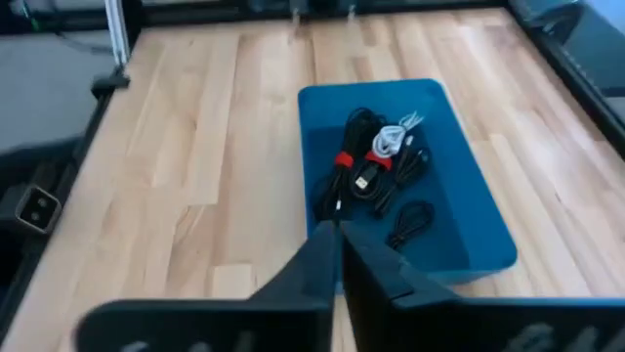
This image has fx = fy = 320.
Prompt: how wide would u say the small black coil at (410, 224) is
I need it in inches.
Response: ~1.3 in

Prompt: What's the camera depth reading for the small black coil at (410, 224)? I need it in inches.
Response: ~14.6 in

